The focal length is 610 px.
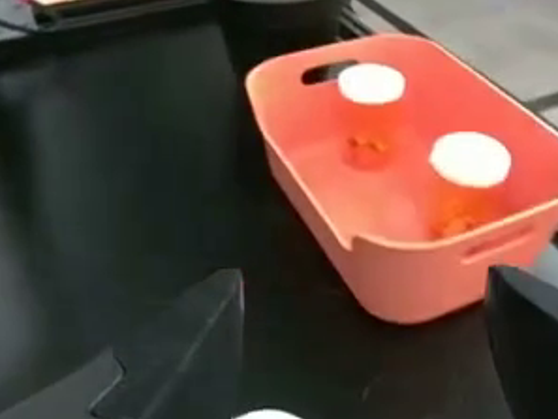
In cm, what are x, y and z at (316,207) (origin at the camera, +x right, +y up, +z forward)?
(2.2, 0.1, 34.6)

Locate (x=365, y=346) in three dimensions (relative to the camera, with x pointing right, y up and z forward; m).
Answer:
(0.047, -0.074, 0.329)

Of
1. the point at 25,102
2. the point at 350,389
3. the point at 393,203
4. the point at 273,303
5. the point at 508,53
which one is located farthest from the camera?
the point at 508,53

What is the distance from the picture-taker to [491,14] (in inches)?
96.40

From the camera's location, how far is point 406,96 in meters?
0.451

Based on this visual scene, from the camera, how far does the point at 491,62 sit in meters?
2.126

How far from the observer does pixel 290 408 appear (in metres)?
0.304

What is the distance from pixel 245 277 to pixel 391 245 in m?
0.115

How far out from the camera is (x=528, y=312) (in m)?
0.087

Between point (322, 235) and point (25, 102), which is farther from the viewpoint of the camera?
point (25, 102)

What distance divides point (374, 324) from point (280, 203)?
0.120 m

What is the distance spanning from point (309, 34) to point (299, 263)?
0.196m

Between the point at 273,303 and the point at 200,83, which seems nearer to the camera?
the point at 273,303

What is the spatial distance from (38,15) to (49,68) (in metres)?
0.074

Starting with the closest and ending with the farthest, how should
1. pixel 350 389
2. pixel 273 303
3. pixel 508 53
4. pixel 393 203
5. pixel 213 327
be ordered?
pixel 213 327 → pixel 350 389 → pixel 273 303 → pixel 393 203 → pixel 508 53

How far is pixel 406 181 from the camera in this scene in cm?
43.4

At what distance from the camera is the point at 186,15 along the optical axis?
65.0 cm

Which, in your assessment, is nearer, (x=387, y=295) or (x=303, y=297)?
(x=387, y=295)

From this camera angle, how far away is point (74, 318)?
0.358m

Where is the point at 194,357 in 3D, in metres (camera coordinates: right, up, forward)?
(-0.010, -0.018, 0.076)

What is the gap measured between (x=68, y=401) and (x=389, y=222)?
1.155ft

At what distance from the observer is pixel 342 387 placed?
1.021ft

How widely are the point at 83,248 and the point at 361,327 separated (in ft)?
0.610
